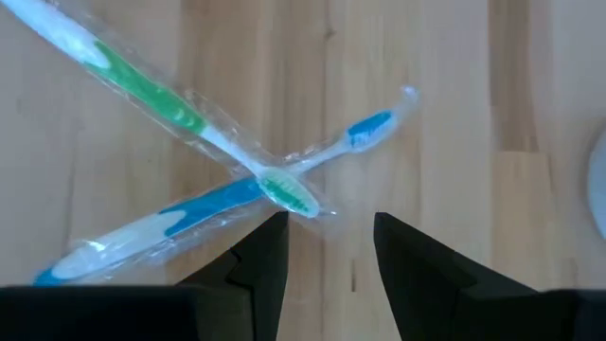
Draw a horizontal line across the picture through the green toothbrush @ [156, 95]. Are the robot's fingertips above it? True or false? False.
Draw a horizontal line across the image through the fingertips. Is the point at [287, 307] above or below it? Below.
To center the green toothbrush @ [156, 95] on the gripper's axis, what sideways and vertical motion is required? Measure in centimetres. Left by 8.1 centimetres and up by 3.8 centimetres.
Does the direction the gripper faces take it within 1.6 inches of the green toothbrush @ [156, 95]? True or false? False.
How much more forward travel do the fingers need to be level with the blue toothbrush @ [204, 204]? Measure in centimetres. 3.4 centimetres.
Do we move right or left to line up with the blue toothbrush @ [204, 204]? Left.
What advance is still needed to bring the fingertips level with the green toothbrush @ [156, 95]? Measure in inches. 2.2 inches.
